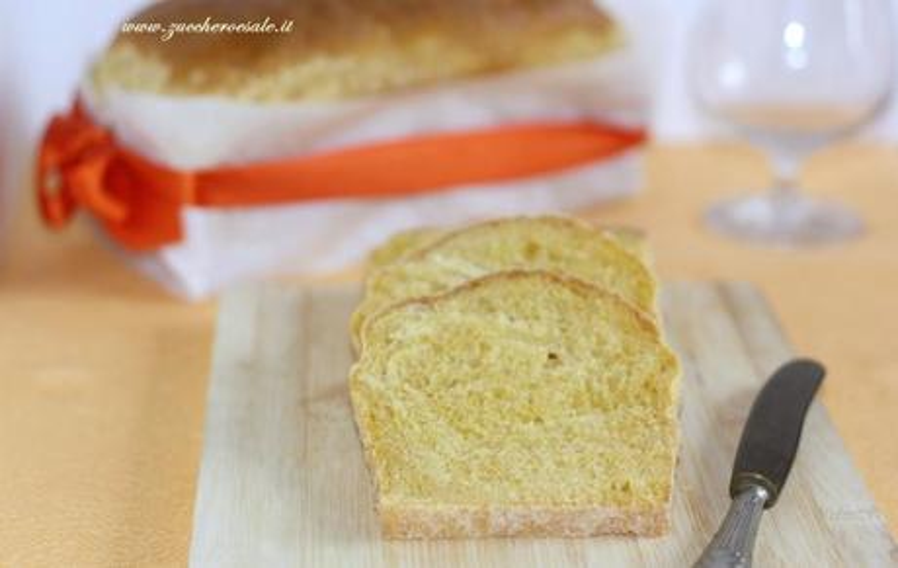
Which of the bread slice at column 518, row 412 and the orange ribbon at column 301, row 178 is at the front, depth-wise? bread slice
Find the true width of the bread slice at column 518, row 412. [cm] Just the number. 10.2
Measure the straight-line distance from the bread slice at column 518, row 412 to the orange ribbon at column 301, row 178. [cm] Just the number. 21.6
